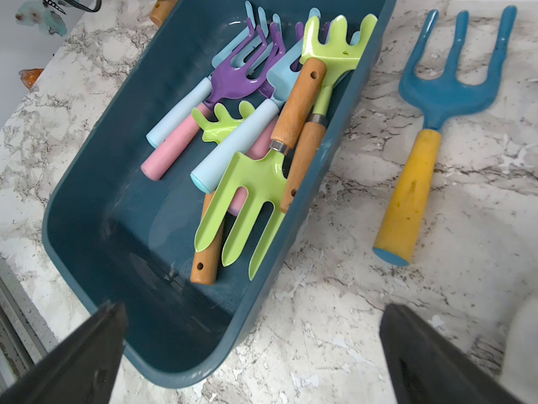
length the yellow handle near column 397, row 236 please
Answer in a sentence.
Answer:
The actual length of the yellow handle near column 397, row 236 is close to 101 mm.
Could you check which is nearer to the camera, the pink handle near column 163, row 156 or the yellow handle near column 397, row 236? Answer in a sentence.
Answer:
Of the pink handle near column 163, row 156 and the yellow handle near column 397, row 236, nearest the camera position is the yellow handle.
